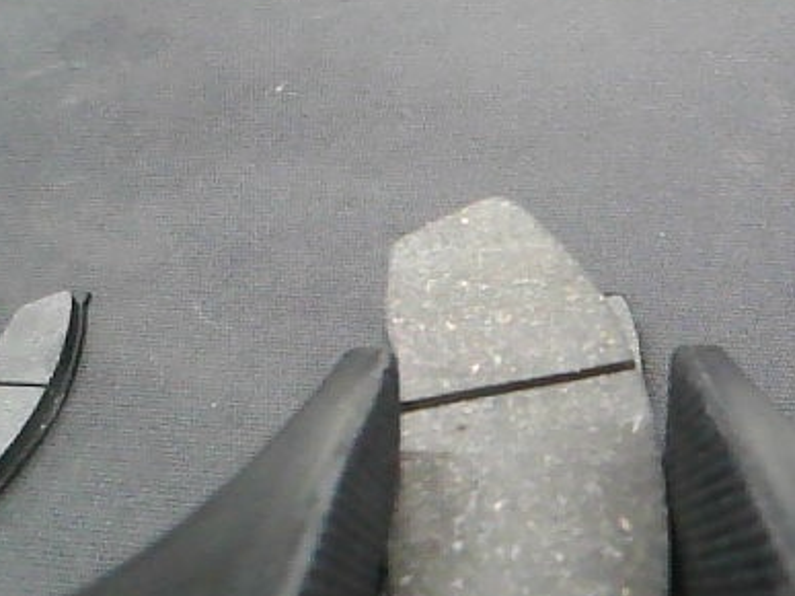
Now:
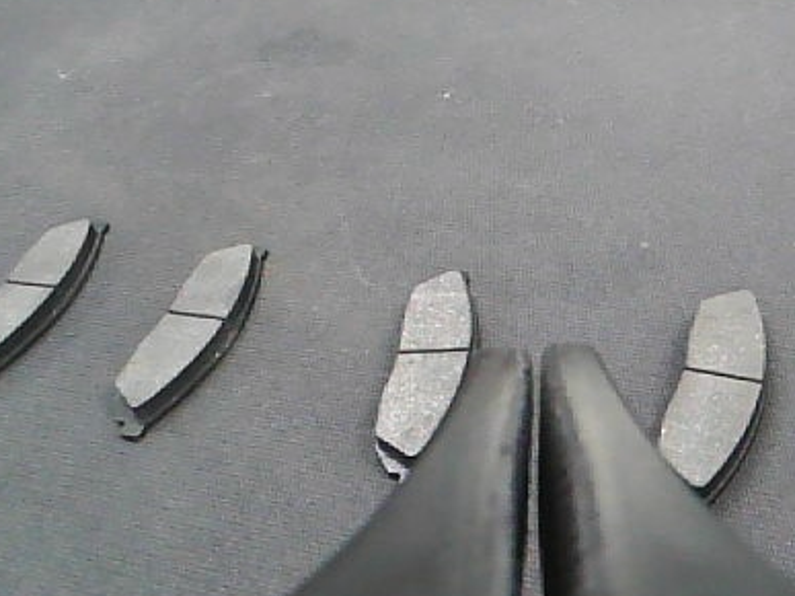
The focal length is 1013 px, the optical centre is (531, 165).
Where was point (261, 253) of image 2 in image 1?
[83, 298]
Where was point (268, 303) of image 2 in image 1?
[96, 357]
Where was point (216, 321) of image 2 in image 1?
[38, 389]
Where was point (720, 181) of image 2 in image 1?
[580, 169]
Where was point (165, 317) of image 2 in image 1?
out of view
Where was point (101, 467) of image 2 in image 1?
out of view
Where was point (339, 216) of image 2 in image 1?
[170, 244]
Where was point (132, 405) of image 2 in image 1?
out of view
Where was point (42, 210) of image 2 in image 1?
out of view
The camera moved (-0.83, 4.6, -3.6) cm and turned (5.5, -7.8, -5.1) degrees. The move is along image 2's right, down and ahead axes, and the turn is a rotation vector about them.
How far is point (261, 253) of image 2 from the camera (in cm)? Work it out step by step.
Same point in image 1: (83, 298)
Lens distortion: small
Without the rotation = (83, 298) rotated by (-5.5, 7.8, 5.1) degrees = (220, 356)
Disparity in y = 356 − 253 = 103 px
Pixels from centre = 356 − 165 = 191 px
Depth = (focal length × move down − pixels from centre × move ahead) ÷ disparity = (1013 × 4.6 − 191 × (-3.6)) ÷ 103 = (4659.8 − (-687.6)) ÷ 103 = 5347.4 ÷ 103 = 51.9 cm
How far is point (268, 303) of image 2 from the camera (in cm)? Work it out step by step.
Same point in image 1: (96, 357)
Lens distortion: small
Without the rotation = (96, 357) rotated by (-5.5, 7.8, 5.1) degrees = (225, 415)
Disparity in y = 415 − 303 = 112 px
Pixels from centre = 415 − 165 = 250 px
Depth = (focal length × move down − pixels from centre × move ahead) ÷ disparity = (1013 × 4.6 − 250 × (-3.6)) ÷ 112 = (4659.8 − (-900)) ÷ 112 = 5559.8 ÷ 112 = 49.6 cm
